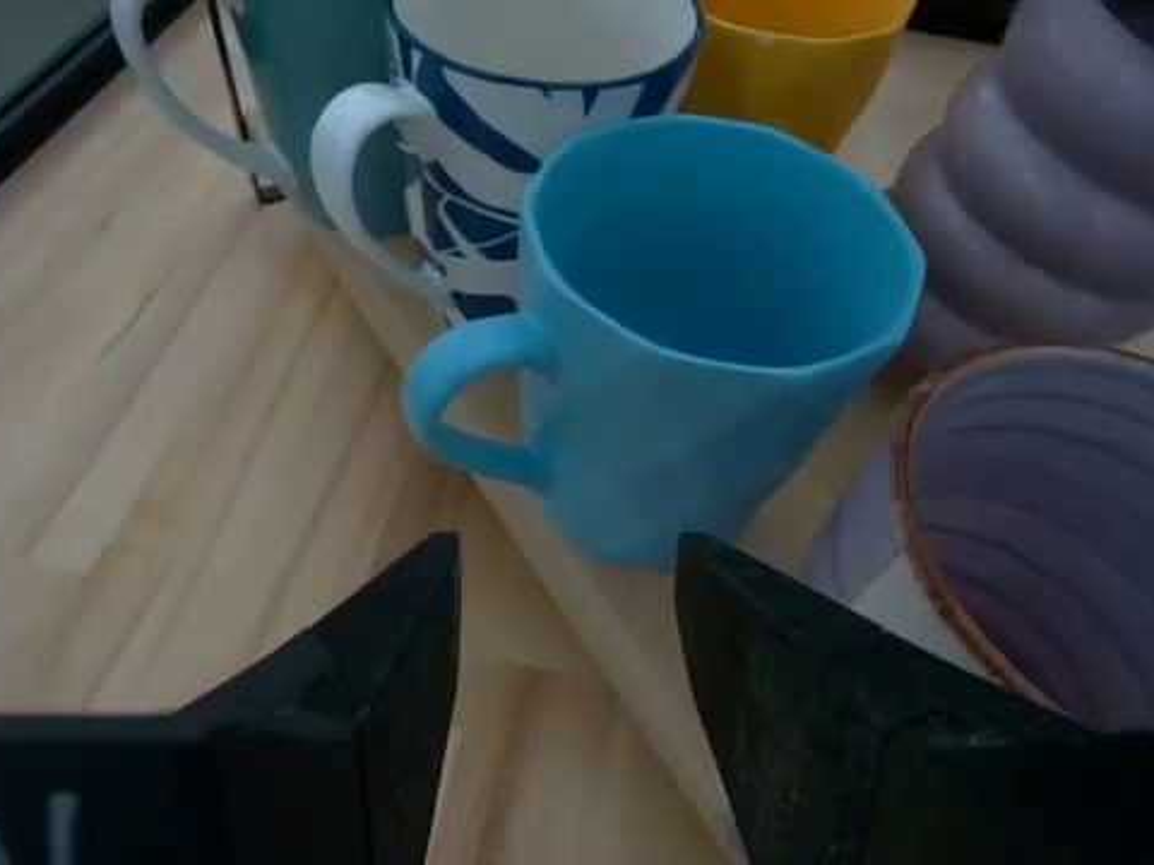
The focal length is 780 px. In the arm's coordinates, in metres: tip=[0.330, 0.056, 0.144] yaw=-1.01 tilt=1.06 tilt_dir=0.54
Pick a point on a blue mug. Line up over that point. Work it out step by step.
Blue mug: pixel (722, 267)
Spot straight below the gripper: (523, 846)
Offset right in the image: about 0.048 m
Offset up in the image: about 0.118 m
Image right, in the arm's axes = (cos(yaw), sin(yaw)) = (cos(-1.01), sin(-1.01)) = (0.532, -0.847)
Image up, in the arm's axes = (-sin(yaw), cos(yaw)) = (0.847, 0.532)
Move = offset right * image right + offset up * image up = 0.048 * (0.532, -0.847) + 0.118 * (0.847, 0.532) = (0.125, 0.022) m
Goal = tip + move = (0.330, 0.056) + (0.125, 0.022) = (0.455, 0.078) m
Distance to move = sqrt(0.125^2 + 0.022^2) = 0.127 m
Lined up already (within 0.02 m)? 0.127 >= 0.02, so no
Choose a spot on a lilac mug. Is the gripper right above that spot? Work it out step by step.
Lilac mug: pixel (1047, 539)
Spot straight below the gripper: (523, 846)
Offset right in the image: about 0.110 m
Offset up in the image: about 0.038 m
Image right, in the arm's axes = (cos(yaw), sin(yaw)) = (cos(-1.01), sin(-1.01)) = (0.532, -0.847)
Image up, in the arm's axes = (-sin(yaw), cos(yaw)) = (0.847, 0.532)
Move = offset right * image right + offset up * image up = 0.110 * (0.532, -0.847) + 0.038 * (0.847, 0.532) = (0.091, -0.073) m
Goal = tip + move = (0.330, 0.056) + (0.091, -0.073) = (0.421, -0.017) m
Distance to move = sqrt(0.091^2 + (-0.073)^2) = 0.117 m
Lined up (within 0.02 m)? 0.117 >= 0.02, so no
